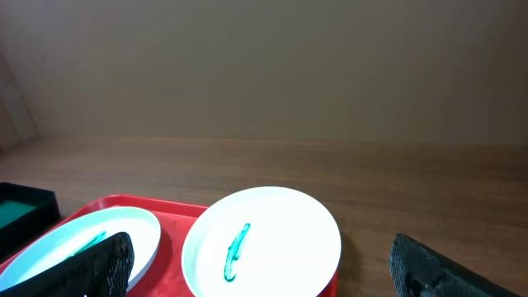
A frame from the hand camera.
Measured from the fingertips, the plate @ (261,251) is 24.6 cm away.
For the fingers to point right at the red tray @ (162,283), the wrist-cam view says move down.
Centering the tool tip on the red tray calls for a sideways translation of 11.5 cm to the left.
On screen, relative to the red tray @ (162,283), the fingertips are higher.
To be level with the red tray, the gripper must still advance 14.0 cm.
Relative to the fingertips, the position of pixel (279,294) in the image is lower.
